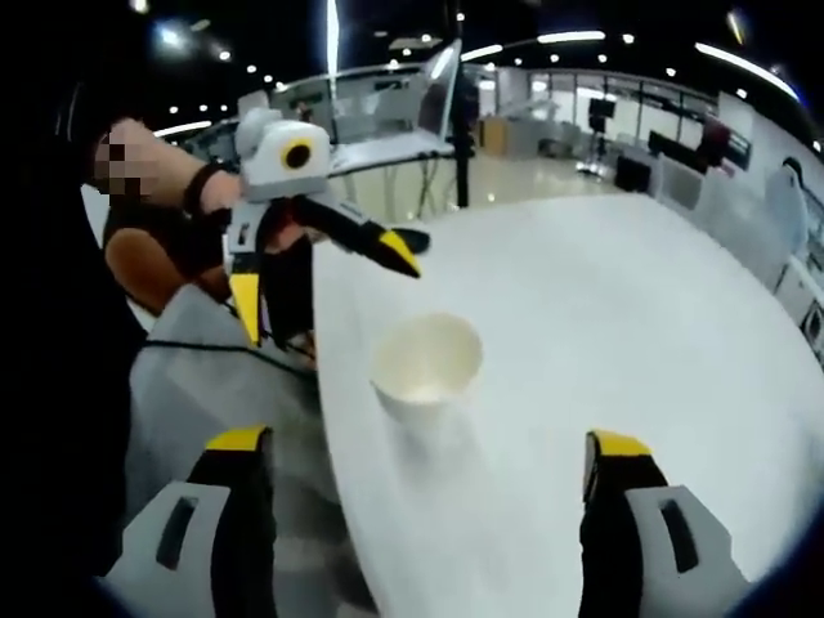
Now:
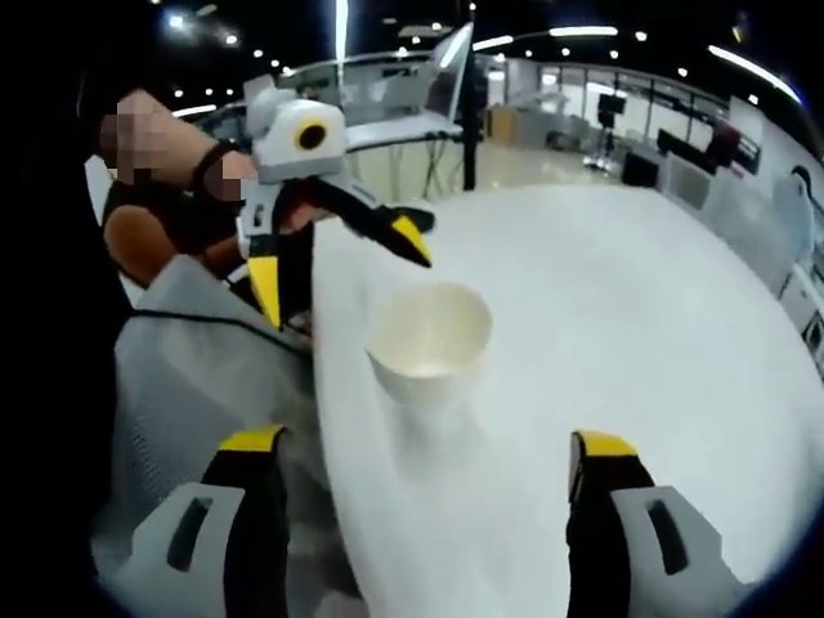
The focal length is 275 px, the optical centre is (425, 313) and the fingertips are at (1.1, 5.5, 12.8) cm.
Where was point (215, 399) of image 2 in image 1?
[222, 420]
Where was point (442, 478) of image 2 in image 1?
[442, 490]
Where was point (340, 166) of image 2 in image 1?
[326, 185]
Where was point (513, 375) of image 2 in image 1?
[508, 390]
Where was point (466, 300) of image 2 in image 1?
[459, 331]
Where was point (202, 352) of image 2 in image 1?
[209, 376]
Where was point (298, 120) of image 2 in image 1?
[284, 140]
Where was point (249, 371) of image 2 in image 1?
[253, 393]
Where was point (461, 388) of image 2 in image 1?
[458, 409]
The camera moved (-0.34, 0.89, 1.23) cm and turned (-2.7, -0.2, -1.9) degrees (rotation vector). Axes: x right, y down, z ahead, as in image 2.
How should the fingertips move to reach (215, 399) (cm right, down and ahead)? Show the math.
Match in image 1: (222, 420)
Lens distortion: too large to triangulate
Depth by eye: about 16.4 cm
Right of the camera: about -16.9 cm
Down from the camera: about 6.9 cm
Offset = (right, down, depth) - fingertips = (-16.9, 6.9, 16.4) - (1.1, 5.5, 12.8) = (-18.0, 1.4, 3.6) cm
Would closing now pinch that exact spot? no
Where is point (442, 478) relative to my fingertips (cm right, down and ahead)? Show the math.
Match in image 1: (442, 490)
Lens distortion: too large to triangulate
Depth by eye: about 18.2 cm
Right of the camera: about 1.2 cm
Down from the camera: about 12.6 cm
Offset = (right, down, depth) - fingertips = (1.2, 12.6, 18.2) - (1.1, 5.5, 12.8) = (0.1, 7.1, 5.4) cm
Would closing now pinch that exact spot? no
